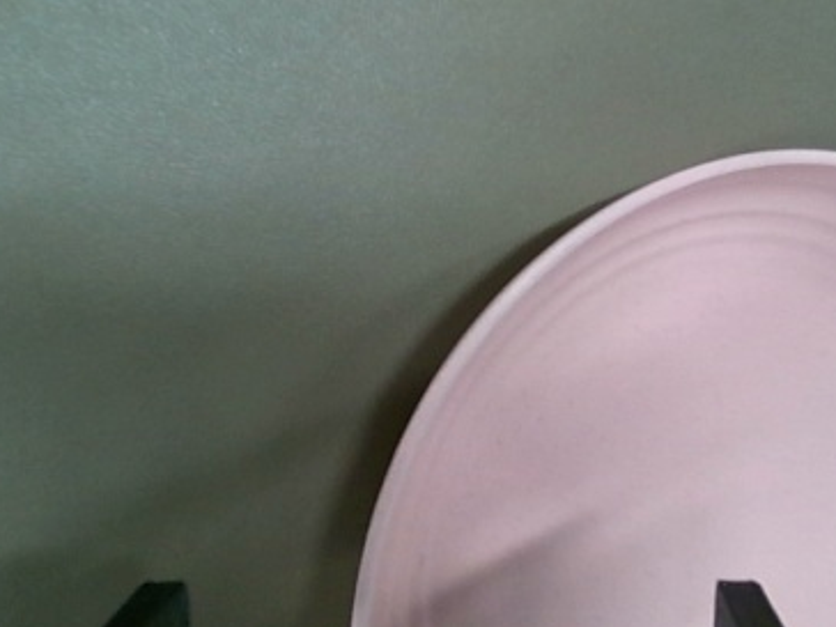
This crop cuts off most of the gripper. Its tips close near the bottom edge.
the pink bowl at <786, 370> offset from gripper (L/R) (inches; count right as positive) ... 3
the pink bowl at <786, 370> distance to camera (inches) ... 9
